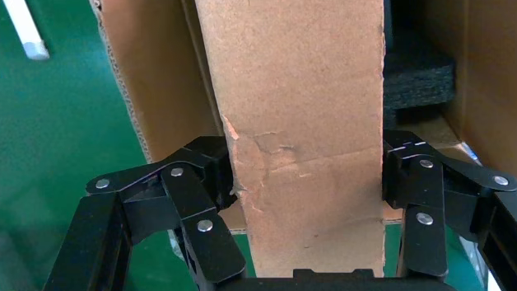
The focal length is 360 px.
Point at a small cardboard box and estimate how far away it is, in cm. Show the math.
Position in the image: (297, 55)
Opposite edges: (214, 91), (381, 91)
Span in the image = 381 - 214 = 167 px
Real span: about 5.4 cm
Depth = focal length * real span / span in the image = 360 * 5.4 / 167 = 11.6 cm
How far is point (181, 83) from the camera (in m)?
0.361
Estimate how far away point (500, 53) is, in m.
0.293
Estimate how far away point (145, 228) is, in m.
0.116
